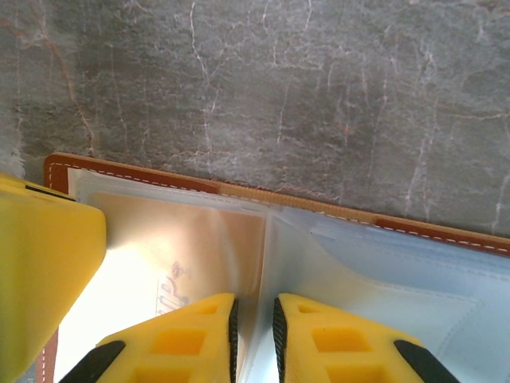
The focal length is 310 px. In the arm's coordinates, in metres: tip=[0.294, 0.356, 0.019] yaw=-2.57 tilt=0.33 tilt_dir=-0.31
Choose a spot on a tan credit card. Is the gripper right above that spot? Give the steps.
Tan credit card: at (179, 247)
Spot straight below the gripper: (259, 306)
Error right in the image ≈ -0.025 m
Error up in the image ≈ 0.017 m
Image right, in the arm's axes = (cos(yaw), sin(yaw)) = (cos(-2.57), sin(-2.57)) = (-0.841, -0.541)
Image up, in the arm's axes = (-sin(yaw), cos(yaw)) = (0.541, -0.841)
Move = error right × image right + error up × image up = -0.025 × (-0.841, -0.541) + 0.017 × (0.541, -0.841) = (0.030, -0.001) m
Goal = tip + move = (0.294, 0.356) + (0.030, -0.001) = (0.324, 0.355) m
Length of the move = √(0.030² + (-0.001)²) = 0.030 m
Lined up (within 0.02 m)? 0.030 ≥ 0.02, so no
